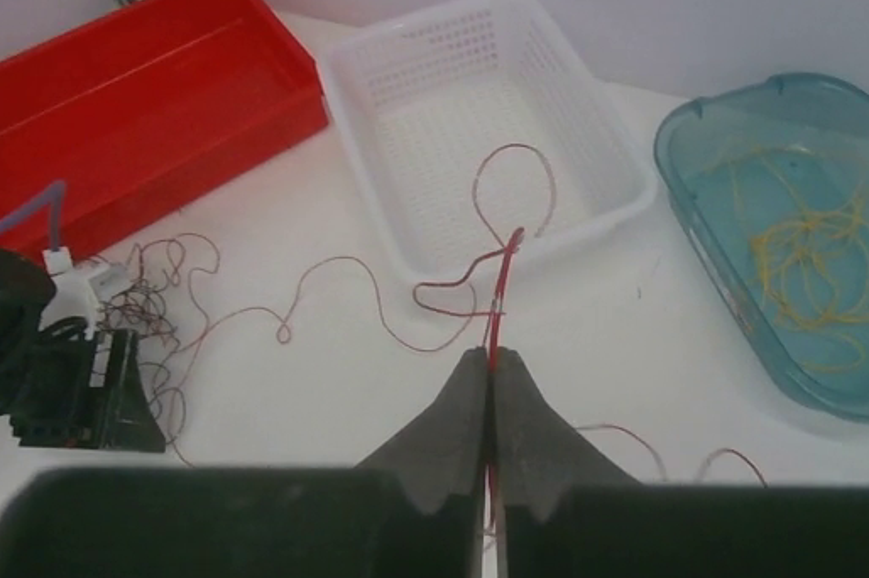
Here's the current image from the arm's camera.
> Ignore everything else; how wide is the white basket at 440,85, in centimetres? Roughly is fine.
I'd put it at 27 centimetres.
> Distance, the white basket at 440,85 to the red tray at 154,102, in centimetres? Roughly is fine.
That's roughly 38 centimetres.
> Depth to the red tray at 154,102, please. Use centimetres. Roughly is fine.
That's 85 centimetres.
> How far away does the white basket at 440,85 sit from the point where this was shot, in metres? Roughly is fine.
0.82 metres, roughly.
